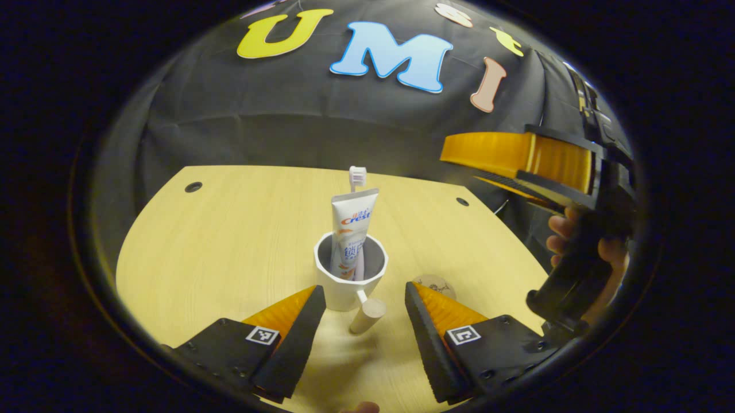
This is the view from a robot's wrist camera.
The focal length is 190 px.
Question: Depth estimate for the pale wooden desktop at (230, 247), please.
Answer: 26.0 centimetres

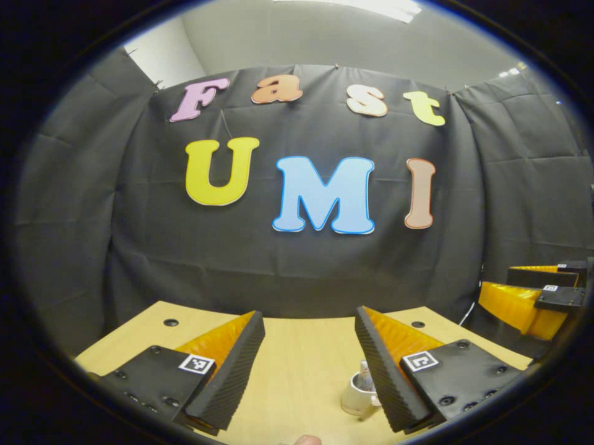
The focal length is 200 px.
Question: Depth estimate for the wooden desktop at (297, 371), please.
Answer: 37.5 centimetres

